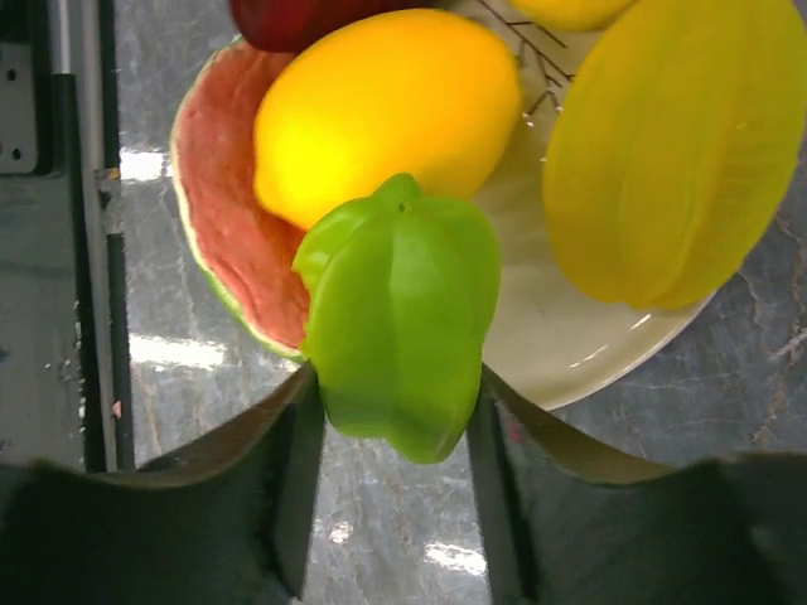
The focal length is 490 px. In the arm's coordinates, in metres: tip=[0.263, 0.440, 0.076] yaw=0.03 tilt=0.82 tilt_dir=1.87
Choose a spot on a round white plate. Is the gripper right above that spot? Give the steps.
Round white plate: at (568, 342)
Where the gripper would land: (394, 372)
Offset right in the picture ~ 0.053 m
Offset up in the picture ~ 0.003 m
Picture right, in the arm's axes = (cos(yaw), sin(yaw)) = (cos(0.03), sin(0.03)) = (1.000, 0.030)
Picture up, in the arm's axes = (-sin(yaw), cos(yaw)) = (-0.030, 1.000)
Move = offset right * picture right + offset up * picture up = 0.053 * (1.000, 0.030) + 0.003 * (-0.030, 1.000) = (0.053, 0.005) m
New position = tip + move = (0.263, 0.440) + (0.053, 0.005) = (0.316, 0.445) m
Distance to move = sqrt(0.053**2 + 0.005**2) = 0.053 m
Lined up (within 0.02 m)? 0.053 >= 0.02, so no
